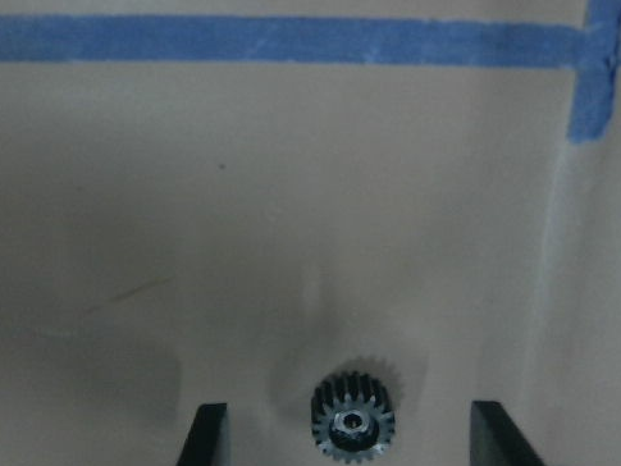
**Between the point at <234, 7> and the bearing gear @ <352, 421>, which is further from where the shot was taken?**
bearing gear @ <352, 421>

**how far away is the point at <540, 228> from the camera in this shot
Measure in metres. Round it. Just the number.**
0.15

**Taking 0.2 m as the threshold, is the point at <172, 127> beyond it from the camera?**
Nope.

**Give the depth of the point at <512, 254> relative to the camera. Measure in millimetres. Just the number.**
150

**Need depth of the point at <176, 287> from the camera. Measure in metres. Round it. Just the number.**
0.15

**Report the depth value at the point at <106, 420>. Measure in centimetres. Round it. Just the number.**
16

